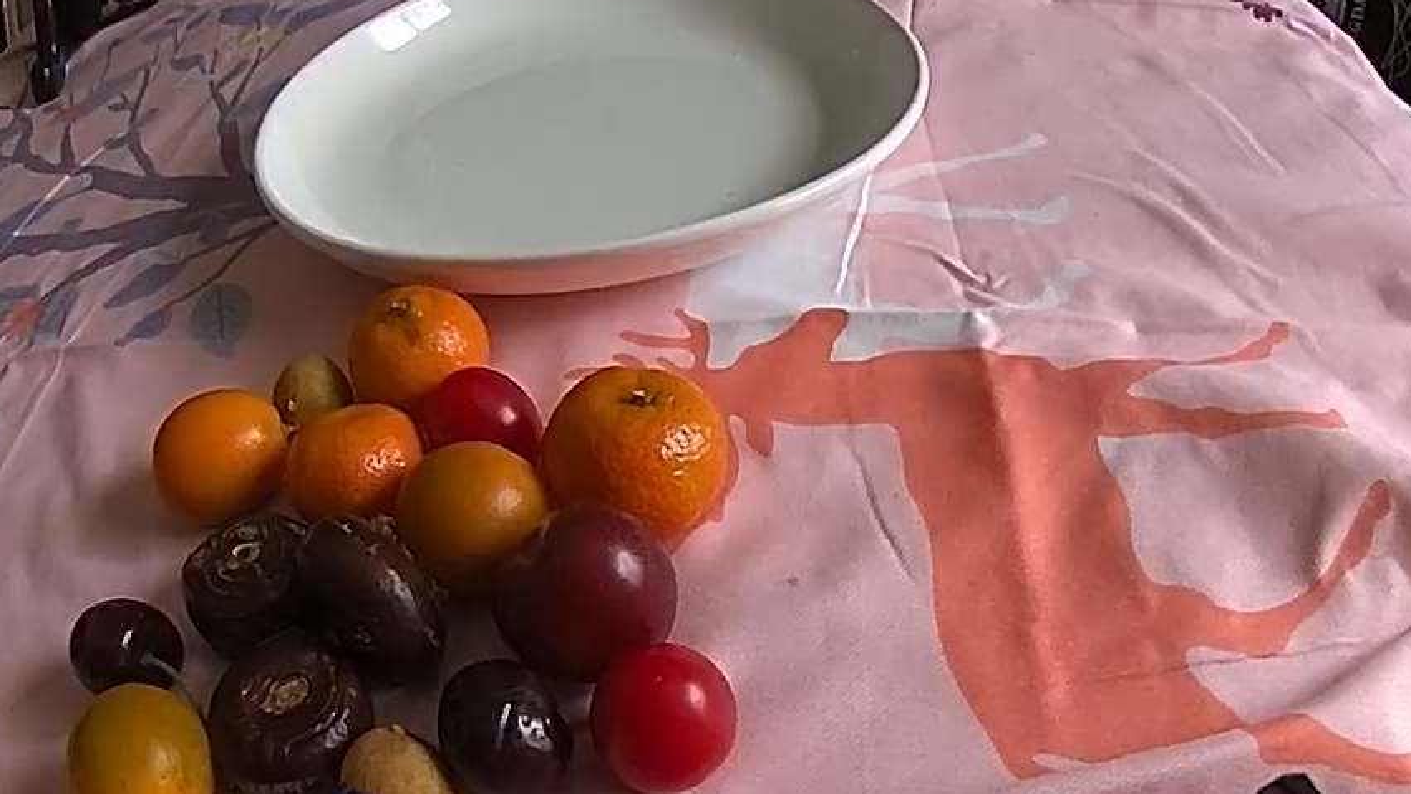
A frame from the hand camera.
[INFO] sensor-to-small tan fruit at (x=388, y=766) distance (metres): 0.190
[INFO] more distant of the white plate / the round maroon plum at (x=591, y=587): white plate
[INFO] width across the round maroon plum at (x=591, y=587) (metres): 0.039
